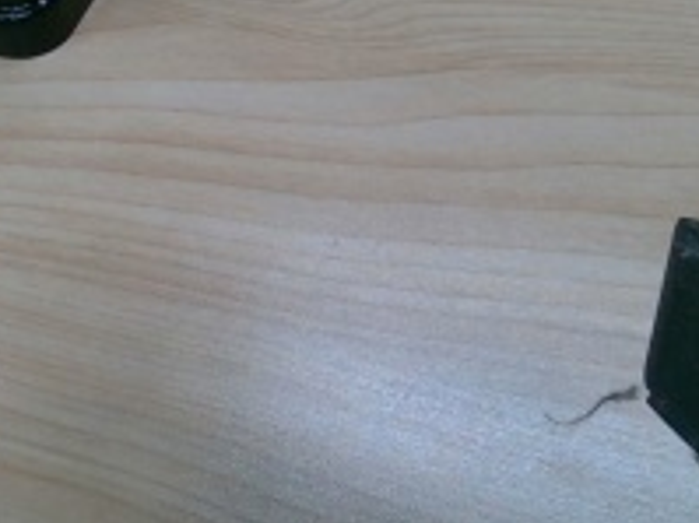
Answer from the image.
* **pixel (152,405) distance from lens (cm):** 14.4
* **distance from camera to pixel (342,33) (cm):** 20.3
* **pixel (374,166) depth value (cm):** 17.8
